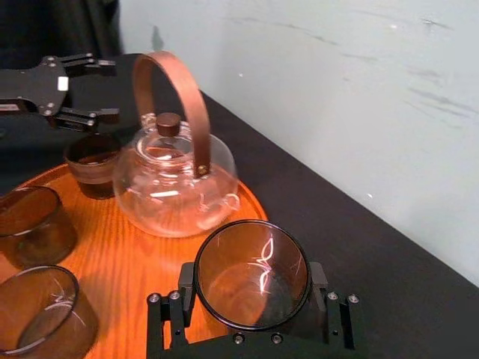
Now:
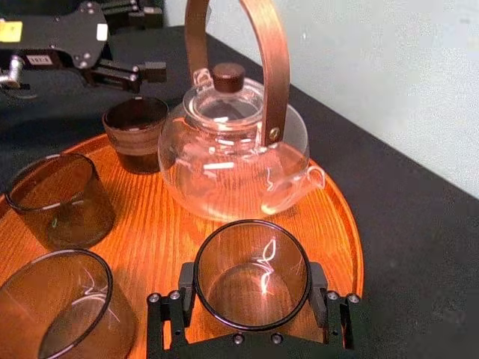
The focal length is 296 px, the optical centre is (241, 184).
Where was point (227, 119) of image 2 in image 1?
[168, 157]
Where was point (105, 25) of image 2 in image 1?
[66, 78]
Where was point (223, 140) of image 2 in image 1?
[165, 173]
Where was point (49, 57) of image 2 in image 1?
[16, 105]
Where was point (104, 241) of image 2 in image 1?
[68, 258]
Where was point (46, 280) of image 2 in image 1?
[22, 291]
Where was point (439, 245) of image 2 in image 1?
[336, 246]
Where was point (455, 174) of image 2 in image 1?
[354, 190]
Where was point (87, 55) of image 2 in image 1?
[50, 105]
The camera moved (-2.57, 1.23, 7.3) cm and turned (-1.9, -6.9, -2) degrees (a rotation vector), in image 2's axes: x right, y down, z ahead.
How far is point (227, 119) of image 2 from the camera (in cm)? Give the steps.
Same point in image 1: (168, 157)
Lens distortion: small
With the camera's turn undone = (168, 157) rotated by (1.9, 6.9, 2) degrees = (206, 146)
Parallax in y = 146 - 119 = 27 px
Pixels from centre = 146 - 184 = -38 px
Depth = (focal length × move down - pixels from centre × move ahead) / parallax = (296 × 1.23 - (-38) × 7.3) / 27 = (364.08 - (-277.4)) / 27 = 641.48 / 27 = 23.8 cm
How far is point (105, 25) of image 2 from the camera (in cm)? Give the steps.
Same point in image 1: (66, 78)
Lens distortion: small
With the camera's turn undone = (66, 78) rotated by (1.9, 6.9, 2) degrees = (113, 68)
Parallax in y = 68 - 25 = 43 px
Pixels from centre = 68 - 184 = -116 px
Depth = (focal length × move down - pixels from centre × move ahead) / parallax = (296 × 1.23 - (-116) × 7.3) / 43 = (364.08 - (-846.8)) / 43 = 1210.88 / 43 = 28.2 cm
